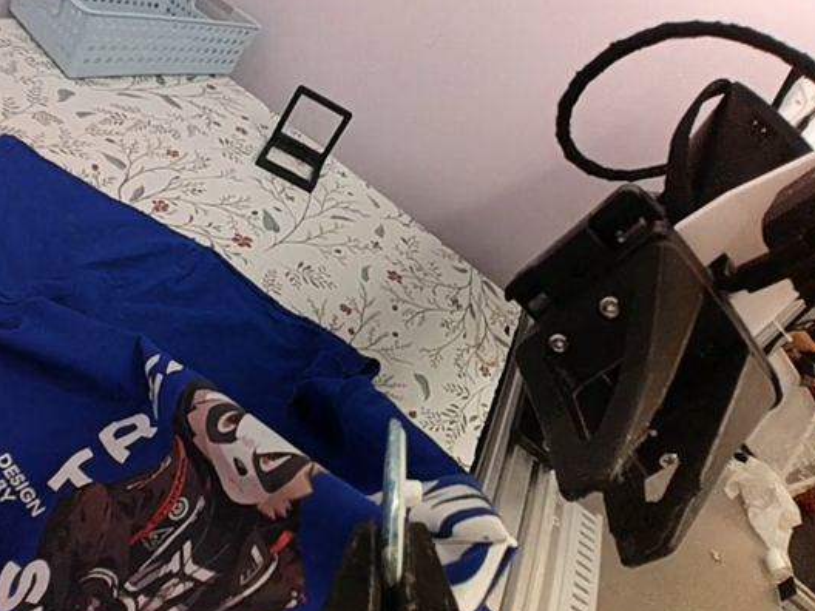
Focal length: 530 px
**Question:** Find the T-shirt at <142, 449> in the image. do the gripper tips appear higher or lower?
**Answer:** In the image, the gripper tips appear lower than the T-shirt at <142, 449>.

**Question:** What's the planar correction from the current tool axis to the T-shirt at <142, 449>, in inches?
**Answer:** Aligning the claw with the T-shirt at <142, 449> in the tool frame takes 4.9 inches left and 3.7 inches down.

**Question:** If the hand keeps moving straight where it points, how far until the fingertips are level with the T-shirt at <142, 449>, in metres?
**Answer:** Projected onto the approach axis, the distance from the fingertips to the T-shirt at <142, 449> comes to 0.115 metres.

